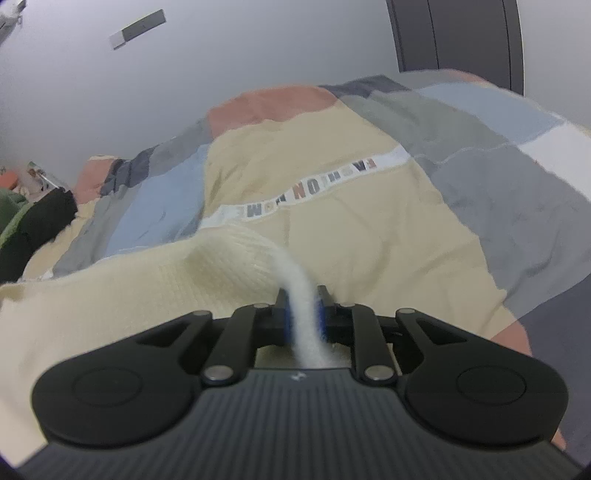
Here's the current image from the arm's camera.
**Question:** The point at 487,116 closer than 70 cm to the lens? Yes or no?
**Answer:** Yes.

